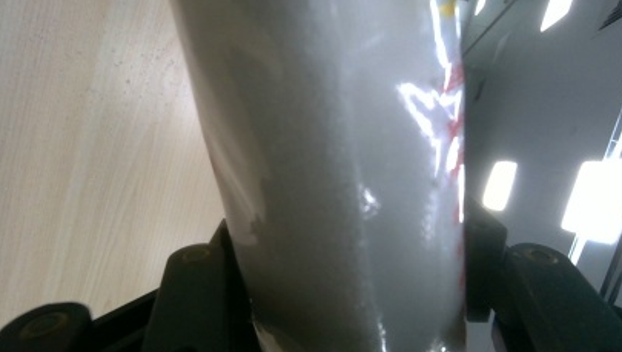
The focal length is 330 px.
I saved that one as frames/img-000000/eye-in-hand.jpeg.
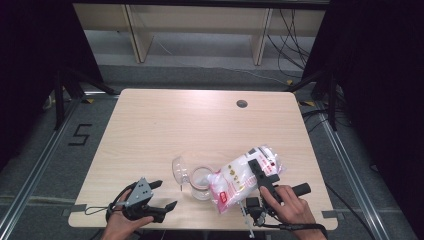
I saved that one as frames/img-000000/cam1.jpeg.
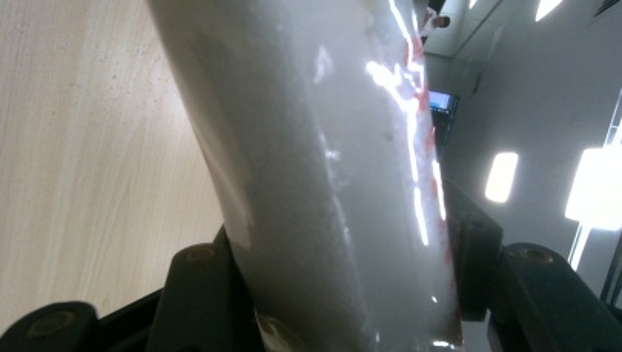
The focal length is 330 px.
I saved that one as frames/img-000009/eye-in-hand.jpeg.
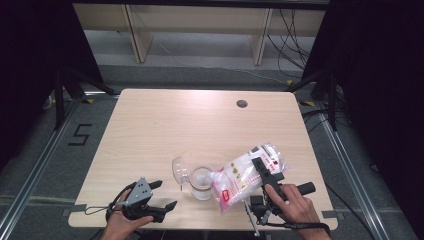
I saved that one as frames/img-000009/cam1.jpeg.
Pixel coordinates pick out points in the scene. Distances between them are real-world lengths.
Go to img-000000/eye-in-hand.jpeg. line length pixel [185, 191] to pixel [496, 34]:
101 inches
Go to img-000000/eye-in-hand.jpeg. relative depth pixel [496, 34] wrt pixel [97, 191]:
80 inches
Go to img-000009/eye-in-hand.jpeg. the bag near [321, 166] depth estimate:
2 inches
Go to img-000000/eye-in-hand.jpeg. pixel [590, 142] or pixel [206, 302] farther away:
Pixel [590, 142]
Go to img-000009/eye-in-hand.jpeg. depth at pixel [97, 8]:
7 inches
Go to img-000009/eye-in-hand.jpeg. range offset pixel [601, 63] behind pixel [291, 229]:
55 inches
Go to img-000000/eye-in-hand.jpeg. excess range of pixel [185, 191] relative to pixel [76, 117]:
6 inches
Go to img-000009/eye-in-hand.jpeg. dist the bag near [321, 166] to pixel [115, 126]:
9 inches
